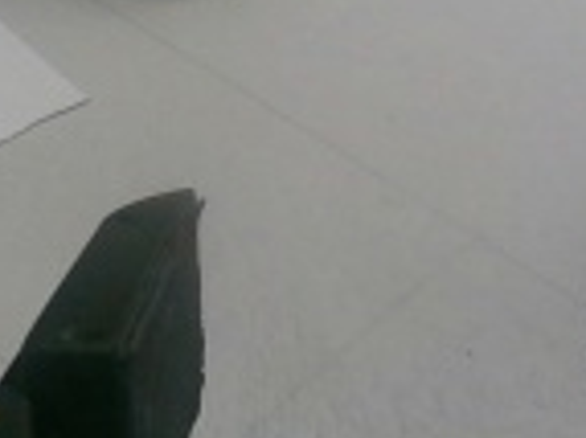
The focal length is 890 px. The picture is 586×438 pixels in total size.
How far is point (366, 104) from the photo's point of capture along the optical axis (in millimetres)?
231

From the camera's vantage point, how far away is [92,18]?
267mm

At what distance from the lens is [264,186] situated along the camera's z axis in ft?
0.693

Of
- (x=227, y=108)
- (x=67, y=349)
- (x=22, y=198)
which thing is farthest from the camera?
(x=227, y=108)

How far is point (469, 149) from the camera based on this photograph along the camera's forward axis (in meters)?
0.217

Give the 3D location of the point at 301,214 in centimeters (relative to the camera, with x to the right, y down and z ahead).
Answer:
(0.2, -0.1, 20.4)

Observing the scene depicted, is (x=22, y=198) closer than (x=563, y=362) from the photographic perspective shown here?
No

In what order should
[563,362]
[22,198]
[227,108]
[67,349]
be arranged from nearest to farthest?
[67,349] → [563,362] → [22,198] → [227,108]

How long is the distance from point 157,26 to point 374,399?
0.142 meters

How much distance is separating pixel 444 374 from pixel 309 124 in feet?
0.267

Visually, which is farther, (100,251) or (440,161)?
(440,161)

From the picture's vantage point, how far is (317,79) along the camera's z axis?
24.0 centimetres

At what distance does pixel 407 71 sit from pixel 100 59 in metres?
0.086

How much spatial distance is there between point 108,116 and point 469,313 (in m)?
0.109

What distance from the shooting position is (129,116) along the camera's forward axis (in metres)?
0.233

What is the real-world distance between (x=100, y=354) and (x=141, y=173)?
0.484ft

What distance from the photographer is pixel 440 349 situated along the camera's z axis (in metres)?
0.175

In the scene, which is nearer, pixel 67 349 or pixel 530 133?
pixel 67 349

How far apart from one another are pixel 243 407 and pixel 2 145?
0.334 feet

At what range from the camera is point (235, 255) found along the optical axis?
196 mm

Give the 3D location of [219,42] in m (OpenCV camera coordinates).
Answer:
(-0.021, -0.050, 0.255)

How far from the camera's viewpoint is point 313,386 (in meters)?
0.171

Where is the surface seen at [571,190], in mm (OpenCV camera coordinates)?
(65, -7, 205)
